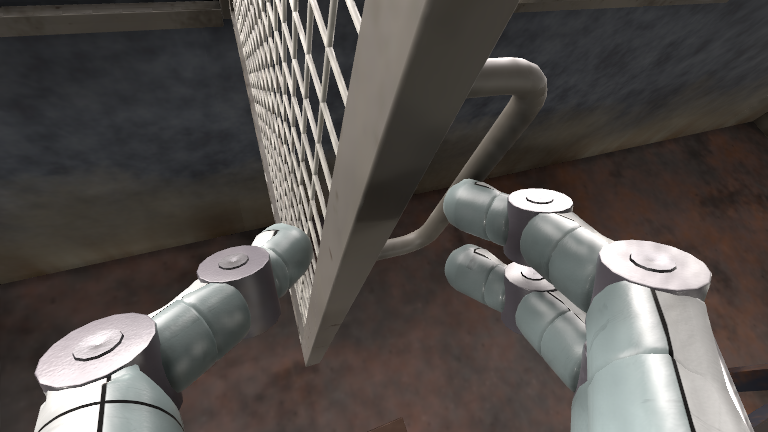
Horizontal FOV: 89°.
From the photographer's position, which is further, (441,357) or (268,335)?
(441,357)

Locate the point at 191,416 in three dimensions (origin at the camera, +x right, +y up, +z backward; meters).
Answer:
(-0.524, -0.546, -1.072)

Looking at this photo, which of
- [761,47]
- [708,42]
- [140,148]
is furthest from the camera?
[761,47]

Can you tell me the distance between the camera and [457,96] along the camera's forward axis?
0.072 meters

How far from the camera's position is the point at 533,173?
1746 millimetres

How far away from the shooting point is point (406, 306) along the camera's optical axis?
4.406ft

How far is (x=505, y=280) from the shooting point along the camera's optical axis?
0.368ft

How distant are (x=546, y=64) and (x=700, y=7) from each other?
0.460 m

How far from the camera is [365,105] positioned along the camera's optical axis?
0.271 ft

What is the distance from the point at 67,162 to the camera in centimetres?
80.5

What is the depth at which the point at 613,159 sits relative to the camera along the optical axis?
6.229ft

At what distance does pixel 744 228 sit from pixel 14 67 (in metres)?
2.629

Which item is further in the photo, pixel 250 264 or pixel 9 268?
pixel 9 268

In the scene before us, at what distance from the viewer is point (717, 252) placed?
176.7 centimetres

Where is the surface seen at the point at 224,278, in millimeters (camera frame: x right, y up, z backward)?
(-39, -15, -96)

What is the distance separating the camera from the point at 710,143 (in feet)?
6.955

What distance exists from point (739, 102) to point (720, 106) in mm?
141

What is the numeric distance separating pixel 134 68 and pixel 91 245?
67.0cm

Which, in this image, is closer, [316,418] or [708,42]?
[316,418]

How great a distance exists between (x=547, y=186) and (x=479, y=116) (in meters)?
0.701

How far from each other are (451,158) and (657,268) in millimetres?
1350

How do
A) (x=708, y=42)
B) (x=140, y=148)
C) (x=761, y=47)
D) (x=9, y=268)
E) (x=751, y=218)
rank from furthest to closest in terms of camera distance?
(x=751, y=218)
(x=761, y=47)
(x=708, y=42)
(x=9, y=268)
(x=140, y=148)

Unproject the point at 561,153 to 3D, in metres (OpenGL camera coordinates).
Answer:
(0.771, 0.272, -1.711)
